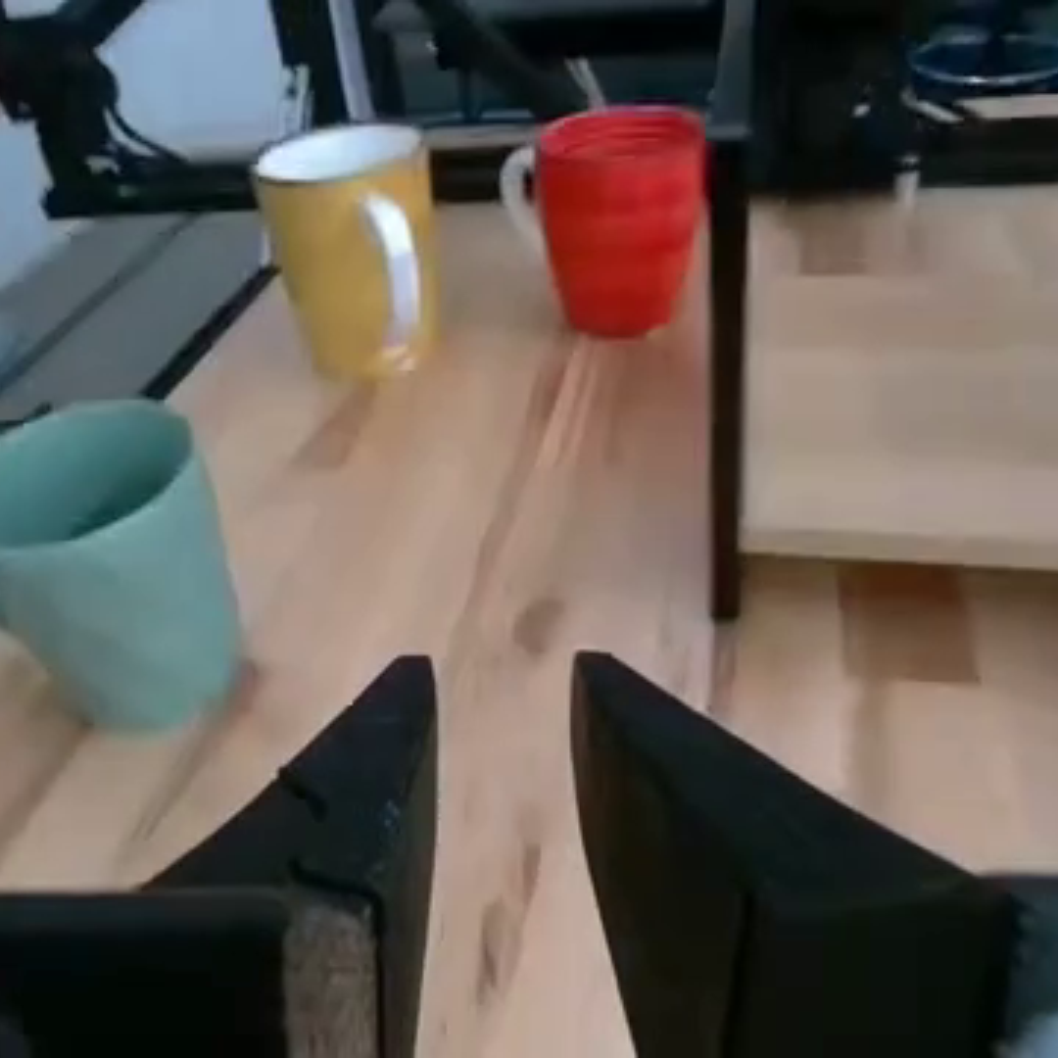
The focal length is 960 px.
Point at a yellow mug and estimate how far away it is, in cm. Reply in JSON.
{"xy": [362, 307], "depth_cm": 50.2}
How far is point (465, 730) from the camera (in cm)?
33.9
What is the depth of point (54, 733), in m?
0.36
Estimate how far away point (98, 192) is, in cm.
83.1
